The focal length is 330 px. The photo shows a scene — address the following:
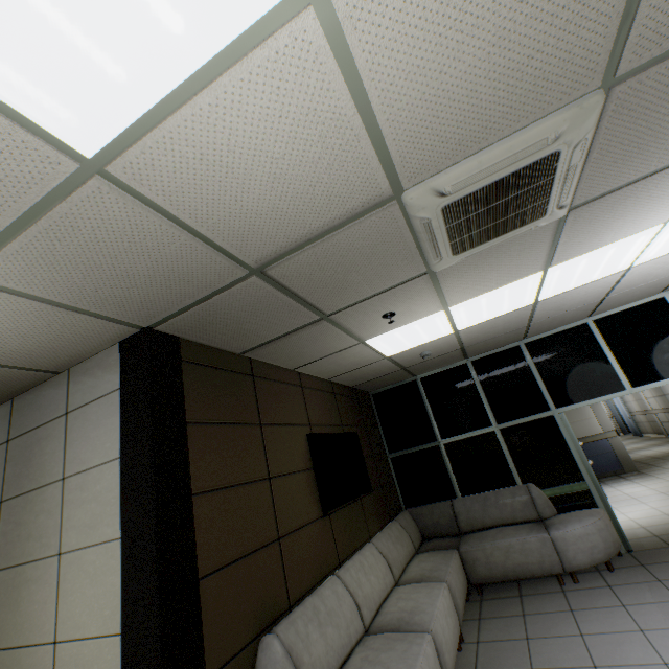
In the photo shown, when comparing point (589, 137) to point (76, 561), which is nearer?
point (589, 137)

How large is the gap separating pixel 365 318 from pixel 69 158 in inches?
97.1

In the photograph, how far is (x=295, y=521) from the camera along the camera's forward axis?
126 inches

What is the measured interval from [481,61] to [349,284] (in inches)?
60.9

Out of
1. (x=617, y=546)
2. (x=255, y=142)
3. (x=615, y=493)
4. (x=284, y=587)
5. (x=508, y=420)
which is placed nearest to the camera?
(x=255, y=142)

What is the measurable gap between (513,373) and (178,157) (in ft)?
19.8

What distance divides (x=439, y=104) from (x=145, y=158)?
121cm

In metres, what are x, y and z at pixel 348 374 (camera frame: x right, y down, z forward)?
(0.22, 0.62, 5.13)

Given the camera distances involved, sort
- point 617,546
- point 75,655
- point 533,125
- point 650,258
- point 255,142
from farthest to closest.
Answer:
1. point 617,546
2. point 650,258
3. point 75,655
4. point 533,125
5. point 255,142

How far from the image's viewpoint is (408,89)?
1.31 metres

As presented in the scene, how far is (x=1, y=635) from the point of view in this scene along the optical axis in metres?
2.33

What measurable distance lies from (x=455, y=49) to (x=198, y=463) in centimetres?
274

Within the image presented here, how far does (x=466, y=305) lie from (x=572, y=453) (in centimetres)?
351

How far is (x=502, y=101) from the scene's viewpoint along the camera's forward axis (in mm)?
1466

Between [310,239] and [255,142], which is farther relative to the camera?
[310,239]

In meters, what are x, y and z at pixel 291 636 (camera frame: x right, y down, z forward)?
(-0.31, 2.16, 2.40)

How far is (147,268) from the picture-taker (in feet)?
6.17

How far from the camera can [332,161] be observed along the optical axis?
5.03 feet

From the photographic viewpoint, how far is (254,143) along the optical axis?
1.36 metres

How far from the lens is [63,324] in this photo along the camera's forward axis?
7.12 feet

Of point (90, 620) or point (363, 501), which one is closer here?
point (90, 620)

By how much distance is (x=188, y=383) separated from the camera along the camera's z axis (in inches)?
104

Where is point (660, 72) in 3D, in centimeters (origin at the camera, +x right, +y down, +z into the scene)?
(149, -119, 153)
